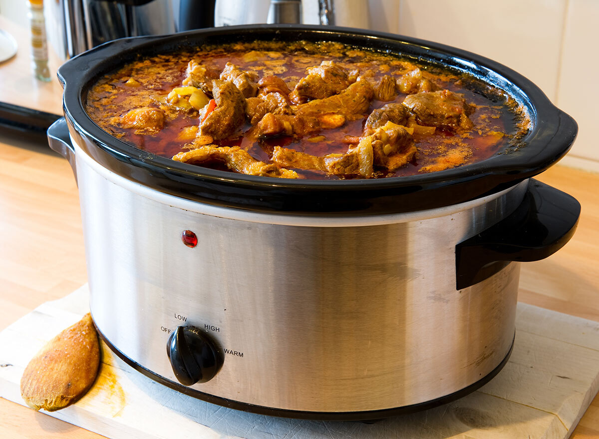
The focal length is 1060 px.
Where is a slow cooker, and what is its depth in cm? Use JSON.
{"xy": [311, 255], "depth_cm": 68.3}
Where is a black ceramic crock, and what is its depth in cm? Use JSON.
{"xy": [320, 194], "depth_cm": 64.3}
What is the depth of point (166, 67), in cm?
90.0
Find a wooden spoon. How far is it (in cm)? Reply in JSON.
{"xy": [63, 367], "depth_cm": 80.4}
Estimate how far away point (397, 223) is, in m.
0.676
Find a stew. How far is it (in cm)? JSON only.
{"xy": [305, 110], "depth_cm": 80.1}
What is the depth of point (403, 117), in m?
0.785
